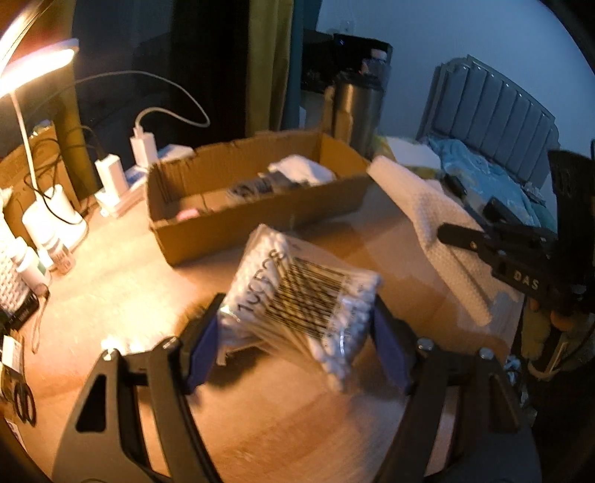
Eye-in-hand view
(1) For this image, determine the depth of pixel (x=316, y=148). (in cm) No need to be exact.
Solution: The camera is 34 cm from pixel (x=316, y=148).
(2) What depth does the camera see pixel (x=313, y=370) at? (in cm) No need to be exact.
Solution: Close to 9 cm.
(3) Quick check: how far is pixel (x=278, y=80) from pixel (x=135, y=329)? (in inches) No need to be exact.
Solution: About 39 in, straight-line.
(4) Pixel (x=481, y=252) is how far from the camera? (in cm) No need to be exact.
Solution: Roughly 13 cm from the viewpoint.
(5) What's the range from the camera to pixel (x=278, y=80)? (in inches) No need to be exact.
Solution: It's 31 in away.
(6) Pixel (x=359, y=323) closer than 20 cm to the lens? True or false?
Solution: True.
